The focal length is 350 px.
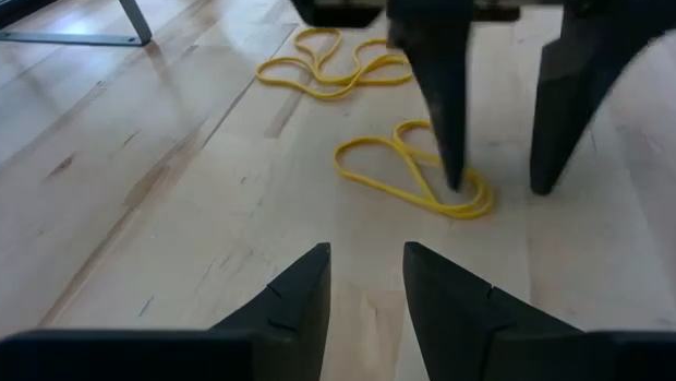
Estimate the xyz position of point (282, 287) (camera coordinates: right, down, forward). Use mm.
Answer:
(-12, 20, 74)

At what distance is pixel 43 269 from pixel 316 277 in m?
0.155

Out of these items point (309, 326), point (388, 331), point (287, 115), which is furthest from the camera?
point (287, 115)

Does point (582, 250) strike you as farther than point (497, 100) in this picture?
No

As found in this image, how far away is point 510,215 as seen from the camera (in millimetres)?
146

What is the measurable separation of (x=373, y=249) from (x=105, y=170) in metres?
0.166

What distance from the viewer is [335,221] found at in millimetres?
158

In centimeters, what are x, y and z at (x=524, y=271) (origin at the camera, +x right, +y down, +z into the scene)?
(6.9, 3.0, 12.9)

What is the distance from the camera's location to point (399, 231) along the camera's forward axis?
0.149 metres

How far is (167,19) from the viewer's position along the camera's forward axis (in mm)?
363

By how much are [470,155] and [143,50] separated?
299mm

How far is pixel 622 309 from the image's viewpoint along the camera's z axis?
0.380ft

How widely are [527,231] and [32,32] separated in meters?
0.516

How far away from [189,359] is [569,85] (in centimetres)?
15.3

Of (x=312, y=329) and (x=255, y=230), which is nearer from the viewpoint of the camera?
(x=312, y=329)

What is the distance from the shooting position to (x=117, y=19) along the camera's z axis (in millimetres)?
383

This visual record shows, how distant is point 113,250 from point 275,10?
0.275 metres

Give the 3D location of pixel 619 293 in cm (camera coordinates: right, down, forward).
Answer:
(9.6, 3.5, 11.9)

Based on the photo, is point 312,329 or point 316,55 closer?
point 312,329

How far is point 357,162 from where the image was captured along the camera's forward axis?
183mm

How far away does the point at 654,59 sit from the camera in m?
0.213

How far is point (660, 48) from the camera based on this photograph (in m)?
0.221

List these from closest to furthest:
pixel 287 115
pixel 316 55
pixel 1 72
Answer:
pixel 287 115
pixel 316 55
pixel 1 72
